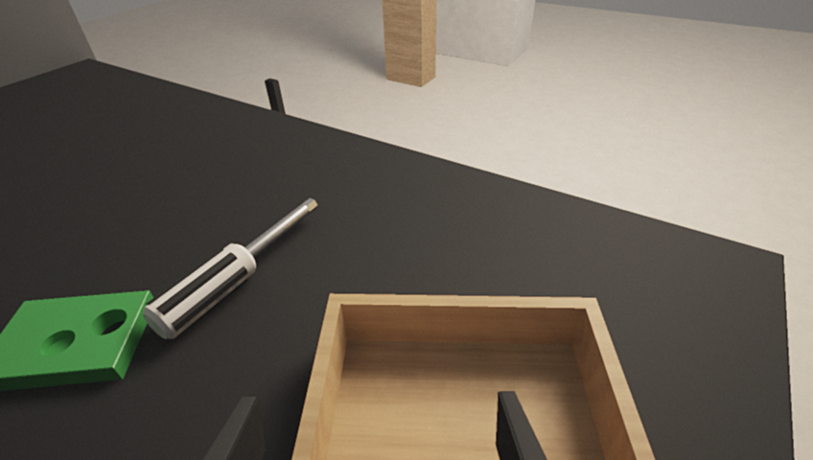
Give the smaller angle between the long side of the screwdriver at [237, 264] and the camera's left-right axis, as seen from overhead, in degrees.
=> 58 degrees
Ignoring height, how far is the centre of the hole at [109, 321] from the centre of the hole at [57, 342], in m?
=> 0.03 metres
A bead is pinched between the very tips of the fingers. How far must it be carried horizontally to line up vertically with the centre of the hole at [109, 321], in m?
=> 0.20 metres
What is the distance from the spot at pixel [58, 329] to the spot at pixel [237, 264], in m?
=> 0.11 metres
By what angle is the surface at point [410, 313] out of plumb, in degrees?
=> 0 degrees
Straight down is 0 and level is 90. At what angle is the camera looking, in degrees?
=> 50 degrees
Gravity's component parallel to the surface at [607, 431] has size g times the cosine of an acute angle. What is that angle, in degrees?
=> 0 degrees
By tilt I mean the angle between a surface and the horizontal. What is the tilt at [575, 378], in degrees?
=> 1 degree
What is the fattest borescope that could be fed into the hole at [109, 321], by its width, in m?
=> 0.02 metres
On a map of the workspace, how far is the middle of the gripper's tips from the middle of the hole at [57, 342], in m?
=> 0.21 metres
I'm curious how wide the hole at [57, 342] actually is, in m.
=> 0.02 metres
